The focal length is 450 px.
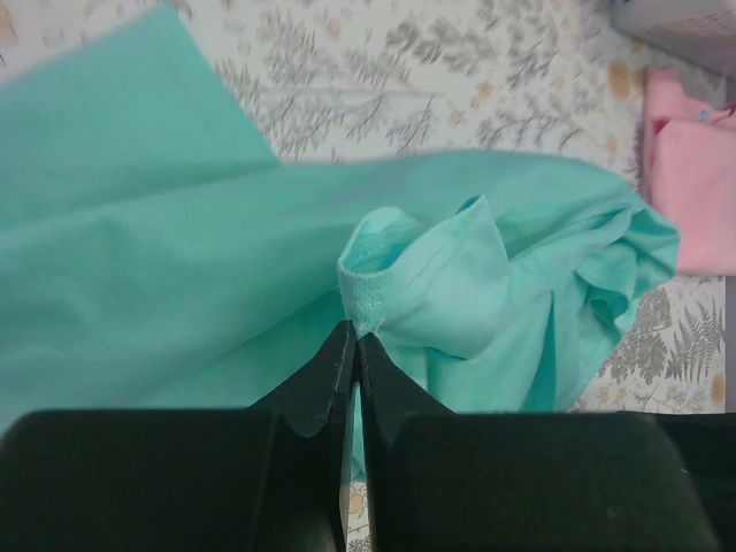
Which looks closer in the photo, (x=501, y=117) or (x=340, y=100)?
(x=340, y=100)

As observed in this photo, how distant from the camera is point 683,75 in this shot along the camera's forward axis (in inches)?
19.92

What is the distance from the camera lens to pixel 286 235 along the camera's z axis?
0.740ft

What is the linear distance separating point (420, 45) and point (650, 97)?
0.299 meters

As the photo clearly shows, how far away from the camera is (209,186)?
22.3 cm

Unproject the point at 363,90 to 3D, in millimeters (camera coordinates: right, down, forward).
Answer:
(3, -121, 287)

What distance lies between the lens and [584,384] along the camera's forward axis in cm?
41.0

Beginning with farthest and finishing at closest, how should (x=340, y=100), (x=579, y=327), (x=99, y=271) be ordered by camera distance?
1. (x=579, y=327)
2. (x=340, y=100)
3. (x=99, y=271)

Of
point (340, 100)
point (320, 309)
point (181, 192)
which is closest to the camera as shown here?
point (181, 192)

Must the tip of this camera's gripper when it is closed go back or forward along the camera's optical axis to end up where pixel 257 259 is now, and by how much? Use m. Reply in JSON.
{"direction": "forward", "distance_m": 0.067}

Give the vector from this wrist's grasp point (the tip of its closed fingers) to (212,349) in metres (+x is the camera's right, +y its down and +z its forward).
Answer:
(-0.068, 0.014, 0.063)

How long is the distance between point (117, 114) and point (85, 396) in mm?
132

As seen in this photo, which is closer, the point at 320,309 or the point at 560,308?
the point at 320,309

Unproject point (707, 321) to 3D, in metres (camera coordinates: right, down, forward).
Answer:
(0.432, 0.051, 0.551)

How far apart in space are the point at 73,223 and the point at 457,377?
0.746 feet

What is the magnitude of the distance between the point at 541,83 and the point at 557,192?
11.1cm

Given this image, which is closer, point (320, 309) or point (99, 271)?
point (99, 271)

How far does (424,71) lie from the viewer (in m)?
0.312

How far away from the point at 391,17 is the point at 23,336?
0.279m

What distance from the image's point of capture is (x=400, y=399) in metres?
0.084

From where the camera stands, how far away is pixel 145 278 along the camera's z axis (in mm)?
196

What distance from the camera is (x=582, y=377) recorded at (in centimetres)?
40.7

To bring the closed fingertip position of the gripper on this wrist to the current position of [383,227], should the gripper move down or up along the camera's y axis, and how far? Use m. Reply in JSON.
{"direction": "up", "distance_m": 0.036}

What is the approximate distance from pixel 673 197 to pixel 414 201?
0.344 metres

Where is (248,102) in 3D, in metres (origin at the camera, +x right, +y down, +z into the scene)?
(-0.061, -0.098, 0.248)

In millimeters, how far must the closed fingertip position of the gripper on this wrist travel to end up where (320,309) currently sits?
97

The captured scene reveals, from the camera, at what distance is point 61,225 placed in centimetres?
18.9
